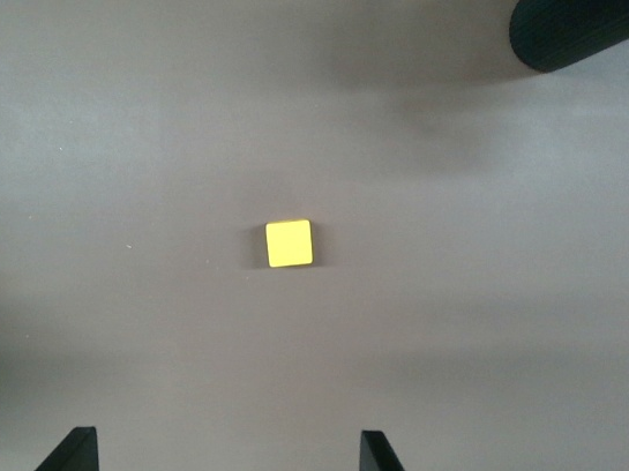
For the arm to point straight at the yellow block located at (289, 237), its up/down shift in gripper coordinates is 7 cm up.
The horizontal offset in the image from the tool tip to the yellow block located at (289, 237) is 4 cm to the right.
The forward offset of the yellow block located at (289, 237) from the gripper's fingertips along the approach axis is 35 cm.
